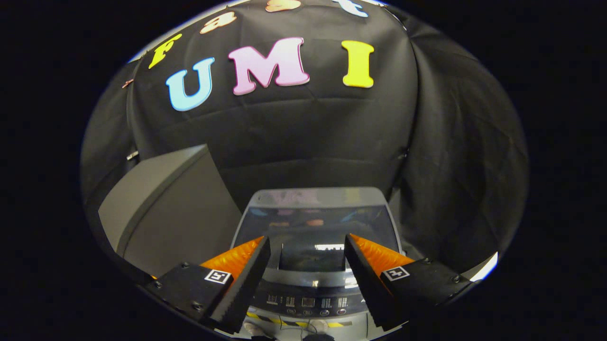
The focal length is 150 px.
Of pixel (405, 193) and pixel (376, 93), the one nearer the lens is pixel (376, 93).
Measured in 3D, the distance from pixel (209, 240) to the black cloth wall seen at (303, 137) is 26.1 inches.
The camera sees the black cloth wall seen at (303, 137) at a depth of 29.8 inches.
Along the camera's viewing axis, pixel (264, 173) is 34.7 inches out.
